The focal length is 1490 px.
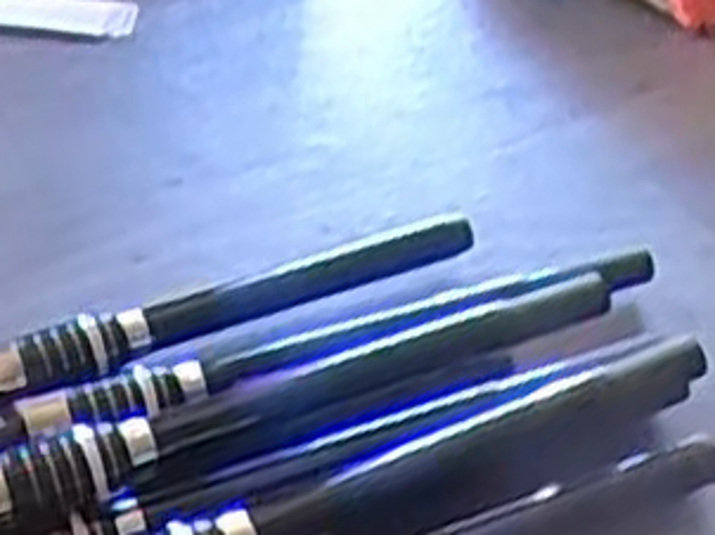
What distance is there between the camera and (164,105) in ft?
2.592

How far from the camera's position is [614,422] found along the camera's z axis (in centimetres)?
58.8

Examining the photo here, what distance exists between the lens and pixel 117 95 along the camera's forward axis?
31.29 inches

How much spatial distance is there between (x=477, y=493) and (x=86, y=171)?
0.283 metres

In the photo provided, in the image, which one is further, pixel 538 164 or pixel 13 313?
pixel 538 164

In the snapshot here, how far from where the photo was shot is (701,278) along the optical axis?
0.698 metres

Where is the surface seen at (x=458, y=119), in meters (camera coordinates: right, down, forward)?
(0.053, -0.079, 0.801)

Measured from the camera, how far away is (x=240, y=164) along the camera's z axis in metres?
0.756

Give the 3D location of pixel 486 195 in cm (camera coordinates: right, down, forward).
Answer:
(6.4, -3.6, 75.0)

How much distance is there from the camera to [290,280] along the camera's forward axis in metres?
0.667

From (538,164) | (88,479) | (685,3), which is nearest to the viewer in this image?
(88,479)

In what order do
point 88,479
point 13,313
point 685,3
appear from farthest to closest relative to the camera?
point 685,3
point 13,313
point 88,479

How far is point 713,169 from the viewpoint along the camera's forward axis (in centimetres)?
78.4

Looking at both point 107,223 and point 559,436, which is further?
point 107,223

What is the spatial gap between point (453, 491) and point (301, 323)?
128 mm

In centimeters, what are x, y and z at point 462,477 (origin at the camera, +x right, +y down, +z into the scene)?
(3.8, 7.7, 56.0)

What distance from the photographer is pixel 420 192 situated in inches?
29.50

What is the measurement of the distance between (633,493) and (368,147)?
265 millimetres

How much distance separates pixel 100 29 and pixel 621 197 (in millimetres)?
314

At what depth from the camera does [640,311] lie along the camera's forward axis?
67.6 centimetres

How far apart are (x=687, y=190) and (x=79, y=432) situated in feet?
1.203
